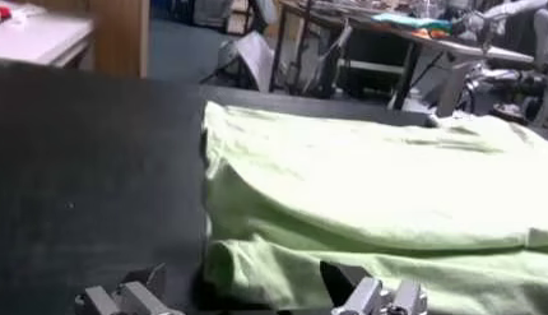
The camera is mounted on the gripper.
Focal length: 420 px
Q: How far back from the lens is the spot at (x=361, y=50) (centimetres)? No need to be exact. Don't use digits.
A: four hundred twenty-six centimetres
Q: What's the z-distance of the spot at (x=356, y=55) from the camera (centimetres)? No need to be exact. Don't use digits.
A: four hundred twenty-eight centimetres
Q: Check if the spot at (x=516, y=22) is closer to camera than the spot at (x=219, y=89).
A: nope
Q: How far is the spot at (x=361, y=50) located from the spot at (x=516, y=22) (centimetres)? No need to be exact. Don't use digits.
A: one hundred sixty-five centimetres
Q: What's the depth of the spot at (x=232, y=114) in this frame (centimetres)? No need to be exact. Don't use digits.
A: fifty-one centimetres
